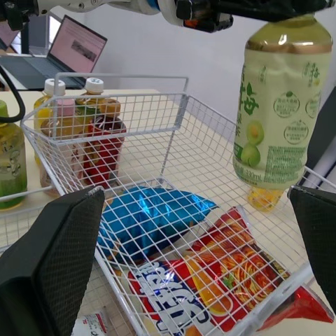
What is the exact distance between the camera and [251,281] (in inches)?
10.59

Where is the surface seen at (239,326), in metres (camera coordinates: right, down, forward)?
(0.041, 0.090, 0.153)

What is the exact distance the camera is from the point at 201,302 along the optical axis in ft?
0.83

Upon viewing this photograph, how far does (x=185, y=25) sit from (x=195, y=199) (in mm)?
205

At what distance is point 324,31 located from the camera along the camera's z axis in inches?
6.18

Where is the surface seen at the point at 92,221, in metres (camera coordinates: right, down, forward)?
(-0.024, 0.017, 0.088)

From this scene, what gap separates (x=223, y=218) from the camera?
342mm

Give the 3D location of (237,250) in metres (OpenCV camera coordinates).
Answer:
(0.075, 0.088, 0.290)

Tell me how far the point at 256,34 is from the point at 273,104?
1.85 inches

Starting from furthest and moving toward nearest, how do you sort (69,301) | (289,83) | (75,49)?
1. (75,49)
2. (289,83)
3. (69,301)

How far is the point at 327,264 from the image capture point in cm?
7.7

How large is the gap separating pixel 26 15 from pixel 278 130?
24.8 cm

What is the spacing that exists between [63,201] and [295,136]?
0.549ft

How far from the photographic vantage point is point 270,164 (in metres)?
0.20

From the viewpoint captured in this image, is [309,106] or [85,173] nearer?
[309,106]

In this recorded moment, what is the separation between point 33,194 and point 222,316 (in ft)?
1.06

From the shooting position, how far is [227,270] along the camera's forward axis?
27.5 centimetres

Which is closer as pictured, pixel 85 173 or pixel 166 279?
pixel 166 279

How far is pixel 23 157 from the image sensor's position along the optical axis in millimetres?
374

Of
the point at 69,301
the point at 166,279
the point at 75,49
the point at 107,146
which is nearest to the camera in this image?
the point at 69,301

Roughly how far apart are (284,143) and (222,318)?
0.17 m

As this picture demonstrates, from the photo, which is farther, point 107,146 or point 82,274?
point 107,146

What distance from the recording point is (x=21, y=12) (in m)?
0.25
